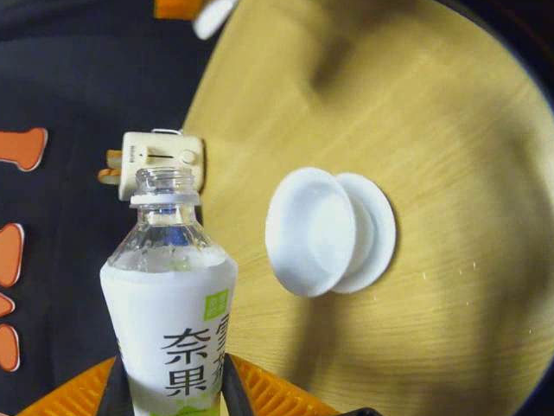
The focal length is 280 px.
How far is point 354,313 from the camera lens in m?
0.18

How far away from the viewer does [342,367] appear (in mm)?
174

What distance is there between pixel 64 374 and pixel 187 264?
1.789 ft

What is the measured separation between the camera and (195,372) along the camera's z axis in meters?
0.09

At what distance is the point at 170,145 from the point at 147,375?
456 mm

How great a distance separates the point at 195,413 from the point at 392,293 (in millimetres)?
137

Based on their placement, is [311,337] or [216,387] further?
[311,337]

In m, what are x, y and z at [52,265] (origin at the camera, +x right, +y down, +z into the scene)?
(-0.450, 0.127, 0.413)

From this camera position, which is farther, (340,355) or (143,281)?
(340,355)

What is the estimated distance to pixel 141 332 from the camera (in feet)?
0.27

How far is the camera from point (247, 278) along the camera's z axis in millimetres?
328

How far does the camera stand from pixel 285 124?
0.28 metres

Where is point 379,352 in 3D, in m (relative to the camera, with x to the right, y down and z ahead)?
(0.079, 0.099, 0.153)

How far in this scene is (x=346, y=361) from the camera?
0.17 metres

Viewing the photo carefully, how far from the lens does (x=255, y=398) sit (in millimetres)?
92

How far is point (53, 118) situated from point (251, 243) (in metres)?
0.68

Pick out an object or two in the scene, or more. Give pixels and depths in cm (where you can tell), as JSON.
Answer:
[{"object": "clear water bottle", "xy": [169, 307]}, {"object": "open white teacup", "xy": [315, 231]}, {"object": "toaster", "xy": [162, 158], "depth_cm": 45.3}]

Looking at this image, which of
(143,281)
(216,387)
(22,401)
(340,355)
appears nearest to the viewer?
(143,281)
